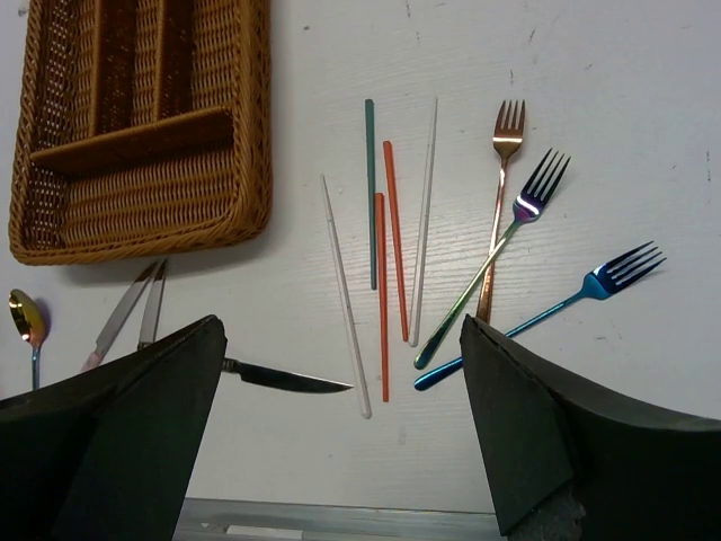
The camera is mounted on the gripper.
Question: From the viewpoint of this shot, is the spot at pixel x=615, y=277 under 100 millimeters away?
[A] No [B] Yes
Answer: [A]

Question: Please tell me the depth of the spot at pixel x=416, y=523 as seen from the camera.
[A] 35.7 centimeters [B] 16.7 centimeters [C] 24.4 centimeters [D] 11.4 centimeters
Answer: [A]

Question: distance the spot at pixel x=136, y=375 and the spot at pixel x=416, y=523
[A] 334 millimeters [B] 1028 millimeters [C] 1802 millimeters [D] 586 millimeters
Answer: [A]

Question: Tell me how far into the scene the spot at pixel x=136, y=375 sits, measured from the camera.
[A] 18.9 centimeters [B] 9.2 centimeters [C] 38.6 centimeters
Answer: [B]

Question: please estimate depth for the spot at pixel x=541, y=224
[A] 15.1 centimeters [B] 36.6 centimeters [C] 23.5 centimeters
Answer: [B]

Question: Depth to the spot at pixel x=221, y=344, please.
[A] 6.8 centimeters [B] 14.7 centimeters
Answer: [B]

